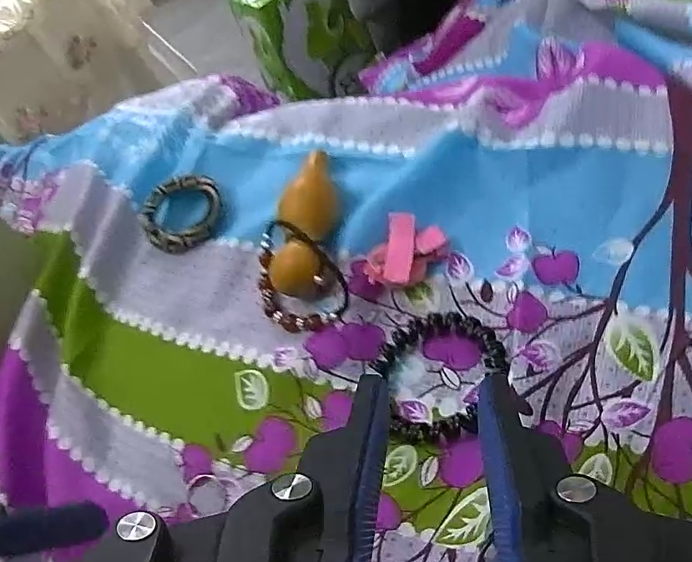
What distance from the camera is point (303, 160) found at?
0.277 metres

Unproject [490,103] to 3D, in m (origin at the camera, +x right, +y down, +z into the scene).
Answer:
(0.072, -0.091, 0.243)

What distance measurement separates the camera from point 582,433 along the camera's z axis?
0.162m

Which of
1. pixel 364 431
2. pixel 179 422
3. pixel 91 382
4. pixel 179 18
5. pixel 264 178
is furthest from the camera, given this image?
pixel 179 18

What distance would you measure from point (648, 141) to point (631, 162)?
0.014m

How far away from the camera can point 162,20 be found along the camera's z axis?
180.0cm

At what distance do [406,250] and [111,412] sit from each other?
0.538 feet

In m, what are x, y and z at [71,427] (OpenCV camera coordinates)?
(-0.139, 0.073, 0.223)

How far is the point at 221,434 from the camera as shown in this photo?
0.207 m

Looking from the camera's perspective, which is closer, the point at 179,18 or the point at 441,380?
the point at 441,380

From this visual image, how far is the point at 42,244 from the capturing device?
309mm

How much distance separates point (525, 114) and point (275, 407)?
0.180 metres

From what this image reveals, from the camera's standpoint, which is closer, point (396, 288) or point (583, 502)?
point (583, 502)

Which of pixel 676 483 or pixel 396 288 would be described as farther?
pixel 396 288

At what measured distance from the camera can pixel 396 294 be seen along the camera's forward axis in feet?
0.712

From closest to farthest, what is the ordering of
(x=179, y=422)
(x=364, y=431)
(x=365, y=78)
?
(x=364, y=431) < (x=179, y=422) < (x=365, y=78)

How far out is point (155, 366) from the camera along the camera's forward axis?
0.780 feet

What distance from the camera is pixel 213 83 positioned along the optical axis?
0.362m

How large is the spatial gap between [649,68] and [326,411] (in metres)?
0.226

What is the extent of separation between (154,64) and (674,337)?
0.865 m

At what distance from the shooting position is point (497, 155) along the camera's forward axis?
0.227 m

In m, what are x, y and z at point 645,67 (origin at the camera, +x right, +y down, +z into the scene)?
(0.149, -0.109, 0.211)

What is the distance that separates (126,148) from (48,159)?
0.482 ft
